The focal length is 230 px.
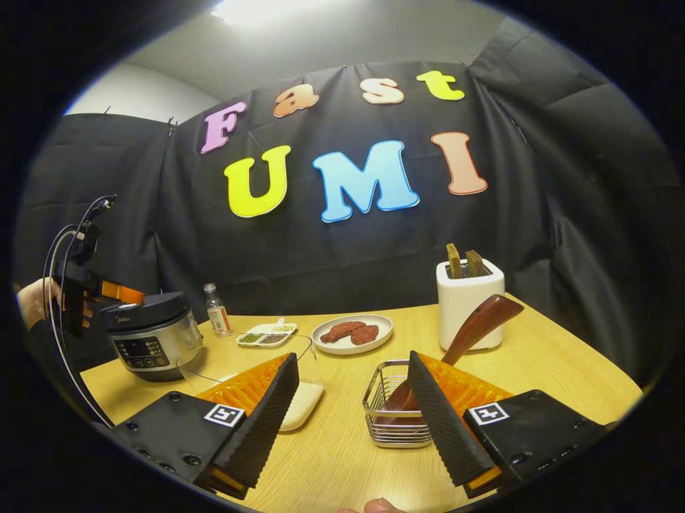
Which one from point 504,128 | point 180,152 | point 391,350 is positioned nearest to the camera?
point 391,350

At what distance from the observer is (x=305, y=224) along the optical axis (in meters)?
0.804

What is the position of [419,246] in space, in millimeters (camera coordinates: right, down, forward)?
(259, -38, 740)

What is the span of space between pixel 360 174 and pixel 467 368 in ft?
2.407

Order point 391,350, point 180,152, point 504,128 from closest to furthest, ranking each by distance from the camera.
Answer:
point 391,350
point 504,128
point 180,152

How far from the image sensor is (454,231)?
2.351 feet

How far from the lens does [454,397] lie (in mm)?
78

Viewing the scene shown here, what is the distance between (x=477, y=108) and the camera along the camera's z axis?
0.673 metres

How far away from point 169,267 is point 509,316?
1.200 meters

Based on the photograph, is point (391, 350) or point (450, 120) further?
point (450, 120)

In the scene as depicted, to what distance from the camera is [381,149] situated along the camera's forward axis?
75.2 centimetres

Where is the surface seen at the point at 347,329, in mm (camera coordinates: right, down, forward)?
(11, 214, 562)

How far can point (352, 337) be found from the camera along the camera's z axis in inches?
20.08

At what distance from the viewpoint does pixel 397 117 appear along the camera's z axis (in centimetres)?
73.9

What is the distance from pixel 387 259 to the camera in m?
0.760

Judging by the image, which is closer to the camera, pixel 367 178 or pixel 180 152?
pixel 367 178

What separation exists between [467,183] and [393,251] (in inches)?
15.96

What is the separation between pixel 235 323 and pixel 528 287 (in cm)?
111.2

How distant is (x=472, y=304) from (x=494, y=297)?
215mm

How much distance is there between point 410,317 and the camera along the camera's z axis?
611mm

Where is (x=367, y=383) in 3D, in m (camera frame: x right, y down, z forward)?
(0.041, 0.246, 0.332)

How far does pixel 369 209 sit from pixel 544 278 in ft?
2.344

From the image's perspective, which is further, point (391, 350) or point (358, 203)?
point (358, 203)
